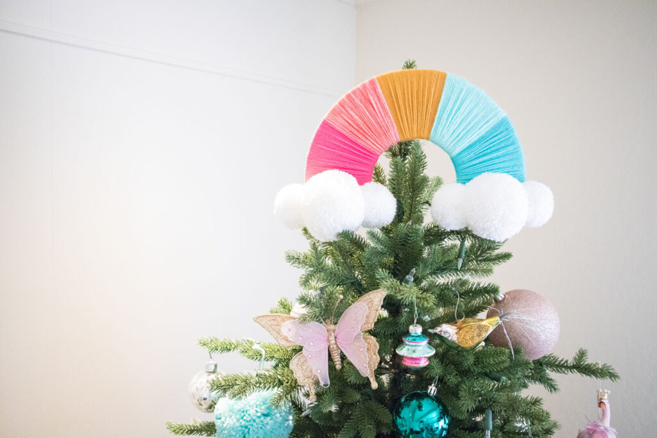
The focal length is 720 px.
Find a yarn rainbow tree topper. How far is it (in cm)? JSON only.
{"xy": [412, 118], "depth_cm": 80.1}
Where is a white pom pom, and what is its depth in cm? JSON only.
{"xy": [332, 204], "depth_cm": 76.5}
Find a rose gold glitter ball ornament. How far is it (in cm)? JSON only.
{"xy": [525, 323], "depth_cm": 85.0}
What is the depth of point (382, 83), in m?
0.805
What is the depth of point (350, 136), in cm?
82.3
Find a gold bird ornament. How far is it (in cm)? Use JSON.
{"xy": [467, 331], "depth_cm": 80.4}
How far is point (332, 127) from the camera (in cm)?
82.9
